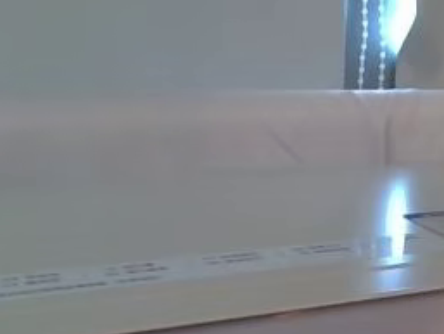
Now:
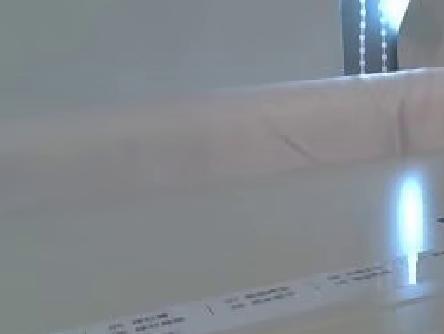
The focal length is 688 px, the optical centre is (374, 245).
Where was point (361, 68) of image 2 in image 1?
[359, 86]
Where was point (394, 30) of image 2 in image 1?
[393, 53]
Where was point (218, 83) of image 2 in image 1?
[224, 89]
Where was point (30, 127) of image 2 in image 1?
[47, 109]
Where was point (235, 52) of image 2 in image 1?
[242, 62]
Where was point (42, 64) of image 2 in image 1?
[62, 58]
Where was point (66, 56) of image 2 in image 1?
[85, 52]
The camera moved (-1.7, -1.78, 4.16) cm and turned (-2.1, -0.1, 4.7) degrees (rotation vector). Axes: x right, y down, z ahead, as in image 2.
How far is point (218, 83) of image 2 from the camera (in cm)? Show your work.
Same point in image 1: (224, 89)
Lens distortion: small
Without the rotation = (224, 89) rotated by (2.1, 0.1, -4.7) degrees = (211, 75)
Disparity in y = 75 − 83 = -8 px, too small to triangulate
Depth ≈ 69.2 cm
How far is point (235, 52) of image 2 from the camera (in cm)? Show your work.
Same point in image 1: (242, 62)
Lens distortion: small
Without the rotation = (242, 62) rotated by (2.1, 0.1, -4.7) degrees = (226, 46)
Disparity in x = 226 − 235 = -9 px, too small to triangulate
Depth ≈ 69.4 cm
